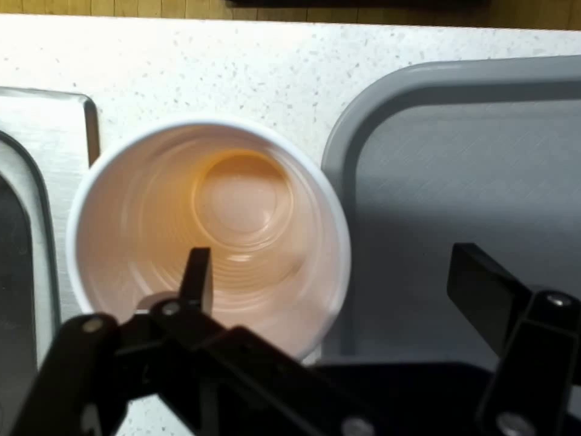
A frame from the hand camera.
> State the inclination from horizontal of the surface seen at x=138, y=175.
Around 82°.
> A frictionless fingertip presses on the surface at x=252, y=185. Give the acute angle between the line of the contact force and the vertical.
Around 2°.
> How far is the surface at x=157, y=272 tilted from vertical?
Around 11°.
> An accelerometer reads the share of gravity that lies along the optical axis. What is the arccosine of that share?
Around 12°.
